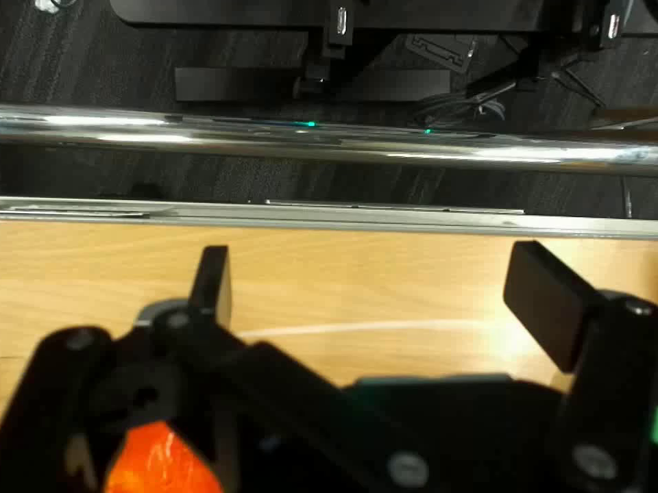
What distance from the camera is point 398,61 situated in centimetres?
107.7

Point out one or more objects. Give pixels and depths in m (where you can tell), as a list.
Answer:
- metal handle [338, 141]
- orange-red fruit [164, 465]: 0.200 m

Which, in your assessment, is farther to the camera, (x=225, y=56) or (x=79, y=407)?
(x=225, y=56)

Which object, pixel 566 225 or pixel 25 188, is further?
pixel 25 188

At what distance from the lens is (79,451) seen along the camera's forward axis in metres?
0.080

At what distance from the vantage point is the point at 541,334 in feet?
0.474

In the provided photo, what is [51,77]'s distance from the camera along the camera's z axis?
0.992 m

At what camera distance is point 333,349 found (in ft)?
0.944

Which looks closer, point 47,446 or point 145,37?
point 47,446

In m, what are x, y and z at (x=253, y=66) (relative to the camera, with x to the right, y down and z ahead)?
(-0.159, -0.379, 1.052)

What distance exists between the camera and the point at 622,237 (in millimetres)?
312

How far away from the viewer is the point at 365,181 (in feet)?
3.490

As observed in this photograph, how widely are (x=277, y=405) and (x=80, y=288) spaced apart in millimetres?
226

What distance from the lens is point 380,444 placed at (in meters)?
0.071

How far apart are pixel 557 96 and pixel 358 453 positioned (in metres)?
1.241

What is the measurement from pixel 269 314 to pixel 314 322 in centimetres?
2.6

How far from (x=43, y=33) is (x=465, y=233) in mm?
1039

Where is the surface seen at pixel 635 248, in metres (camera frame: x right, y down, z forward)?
(0.182, 0.001, 0.312)
